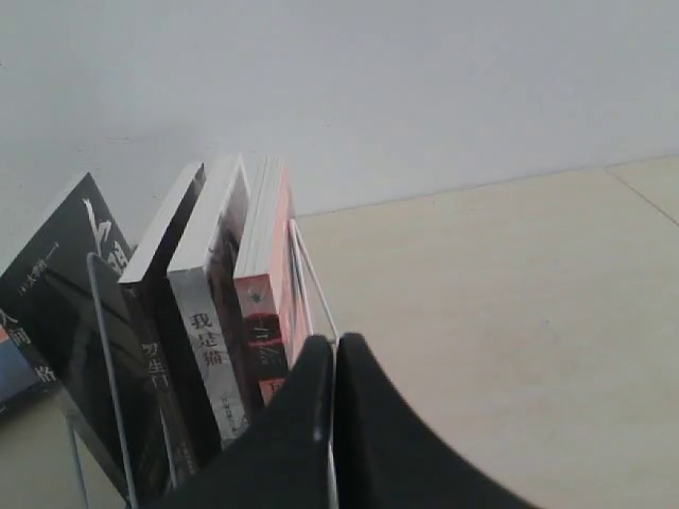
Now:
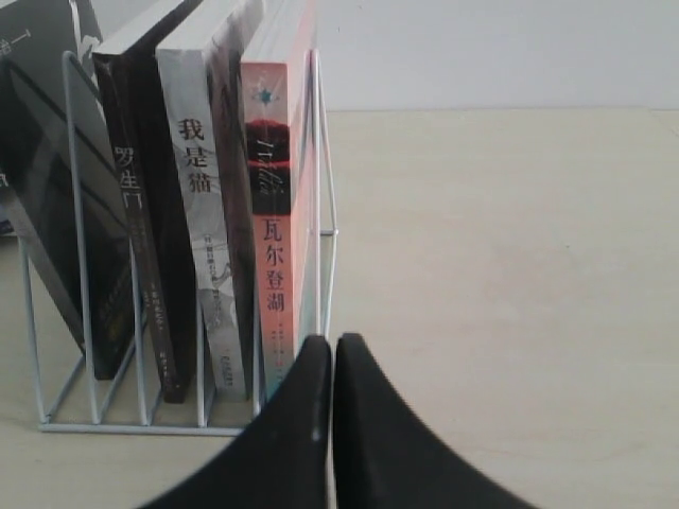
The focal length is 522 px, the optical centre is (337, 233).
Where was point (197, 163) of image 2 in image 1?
[209, 344]
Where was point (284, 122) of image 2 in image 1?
[274, 312]
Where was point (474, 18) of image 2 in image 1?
[432, 120]
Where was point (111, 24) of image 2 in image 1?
[114, 176]
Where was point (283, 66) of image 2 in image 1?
[266, 275]
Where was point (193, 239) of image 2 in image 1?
[212, 402]
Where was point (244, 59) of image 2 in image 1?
[236, 275]
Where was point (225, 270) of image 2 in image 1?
[242, 421]
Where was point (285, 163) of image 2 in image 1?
[279, 340]
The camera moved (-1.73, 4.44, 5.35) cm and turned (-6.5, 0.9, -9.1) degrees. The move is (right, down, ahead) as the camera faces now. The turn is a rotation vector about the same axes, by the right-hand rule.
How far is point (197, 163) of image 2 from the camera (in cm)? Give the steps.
Same point in image 1: (209, 344)
Lens distortion: small
Without the rotation = (209, 344) rotated by (6.5, -0.9, 9.1) degrees = (191, 262)
Disparity in y = 262 - 163 = 99 px
Pixels from centre = 262 - 233 = 29 px
Depth = (focal length * move down - pixels from centre * move ahead) / disparity = (522 * 4.44 - 29 * 5.35) / 99 = (2317.68 - 155.15) / 99 = 2162.53 / 99 = 21.8 cm
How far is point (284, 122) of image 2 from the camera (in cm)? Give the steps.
Same point in image 1: (274, 312)
Lens distortion: small
Without the rotation = (274, 312) rotated by (6.5, -0.9, 9.1) degrees = (259, 241)
Disparity in y = 241 - 122 = 119 px
Pixels from centre = 241 - 233 = 8 px
Depth = (focal length * move down - pixels from centre * move ahead) / disparity = (522 * 4.44 - 8 * 5.35) / 119 = (2317.68 - 42.8) / 119 = 2274.88 / 119 = 19.1 cm
